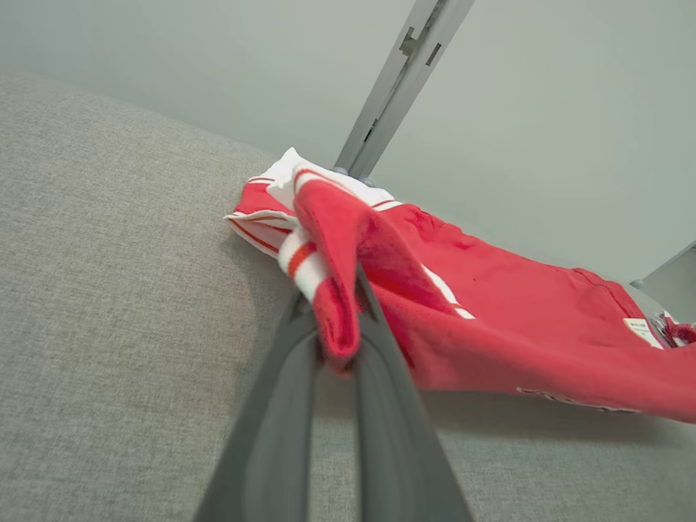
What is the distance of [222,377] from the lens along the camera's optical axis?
166 mm

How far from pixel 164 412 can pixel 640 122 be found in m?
0.94

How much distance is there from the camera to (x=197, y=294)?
0.19 meters

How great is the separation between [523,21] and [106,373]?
2.309 feet

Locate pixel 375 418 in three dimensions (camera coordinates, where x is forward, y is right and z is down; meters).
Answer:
(0.064, 0.005, 0.028)

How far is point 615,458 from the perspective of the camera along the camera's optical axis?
0.25 metres

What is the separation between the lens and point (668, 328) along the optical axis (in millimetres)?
464

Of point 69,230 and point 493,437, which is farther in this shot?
point 493,437

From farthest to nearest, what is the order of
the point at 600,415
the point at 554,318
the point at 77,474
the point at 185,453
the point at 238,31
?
the point at 238,31 > the point at 554,318 > the point at 600,415 > the point at 185,453 > the point at 77,474

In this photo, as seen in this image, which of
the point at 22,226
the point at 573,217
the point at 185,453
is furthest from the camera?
the point at 573,217

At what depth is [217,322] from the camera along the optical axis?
0.18 metres

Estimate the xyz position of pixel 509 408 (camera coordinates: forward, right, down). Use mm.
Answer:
(237, 106, 96)

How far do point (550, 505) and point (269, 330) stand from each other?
0.614 feet

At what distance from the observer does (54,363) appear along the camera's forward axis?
5.37 inches

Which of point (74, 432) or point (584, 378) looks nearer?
point (74, 432)

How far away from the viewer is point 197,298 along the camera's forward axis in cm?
18.8

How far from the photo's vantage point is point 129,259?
0.603ft

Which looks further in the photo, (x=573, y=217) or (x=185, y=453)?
(x=573, y=217)

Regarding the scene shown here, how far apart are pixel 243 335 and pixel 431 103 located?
0.58 metres

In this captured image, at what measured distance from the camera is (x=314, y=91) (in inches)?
22.58

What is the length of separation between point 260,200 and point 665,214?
3.569 feet

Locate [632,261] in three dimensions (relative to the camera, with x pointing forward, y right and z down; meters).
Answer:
(1.020, 0.808, 0.000)

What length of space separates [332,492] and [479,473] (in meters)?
0.09
